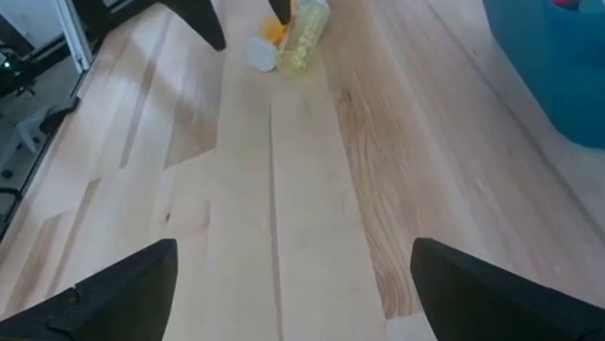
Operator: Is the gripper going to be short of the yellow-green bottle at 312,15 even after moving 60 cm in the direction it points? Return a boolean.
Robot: false
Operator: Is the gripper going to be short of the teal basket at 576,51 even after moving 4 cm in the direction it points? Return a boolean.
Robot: false
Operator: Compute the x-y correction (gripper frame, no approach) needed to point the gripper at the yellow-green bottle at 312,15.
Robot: right by 2.9 cm; up by 7.2 cm
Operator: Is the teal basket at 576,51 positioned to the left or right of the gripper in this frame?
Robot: right
